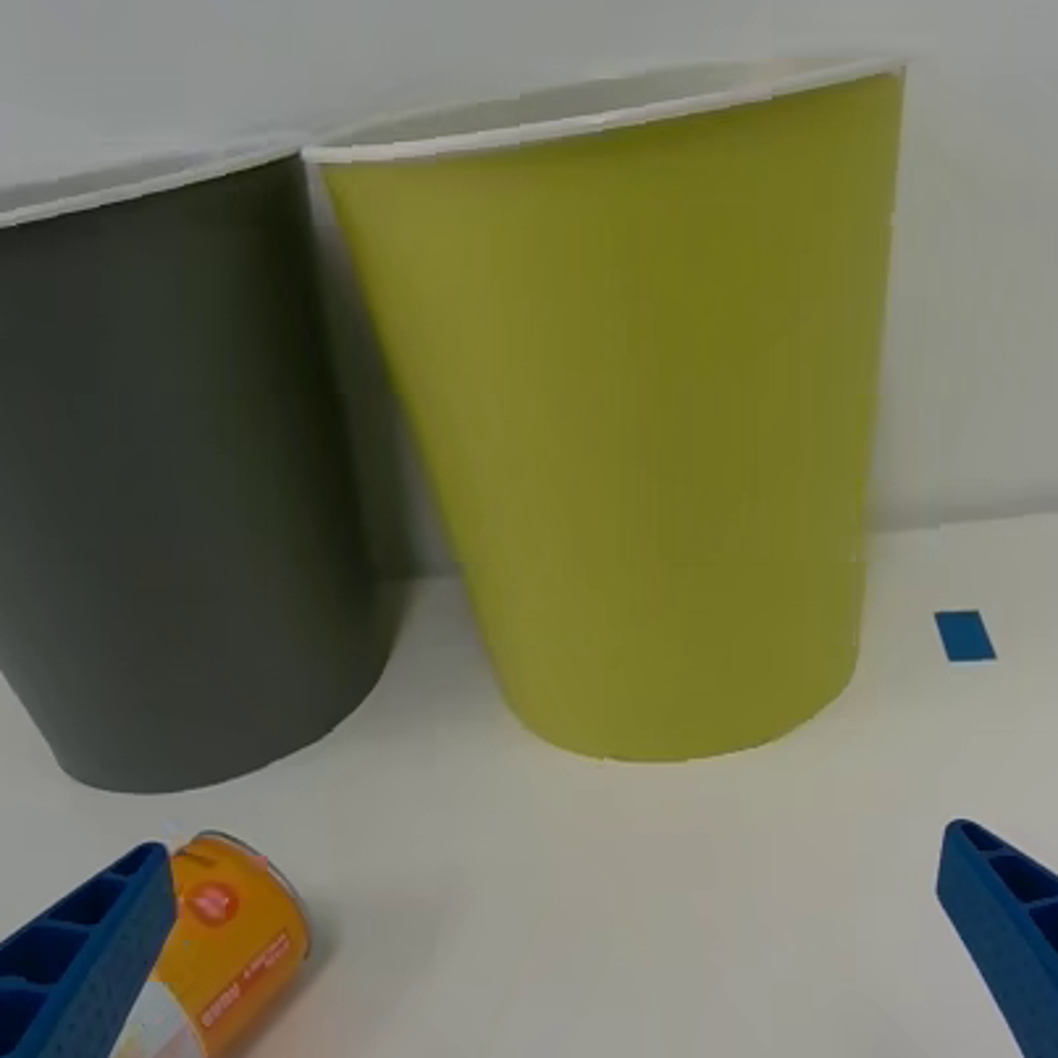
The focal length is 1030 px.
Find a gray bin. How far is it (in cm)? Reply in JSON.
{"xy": [140, 447], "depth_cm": 35.7}
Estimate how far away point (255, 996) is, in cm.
29.5
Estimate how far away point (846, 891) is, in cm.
32.4
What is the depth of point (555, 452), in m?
0.33
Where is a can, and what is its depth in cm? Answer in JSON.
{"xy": [234, 933], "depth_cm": 29.2}
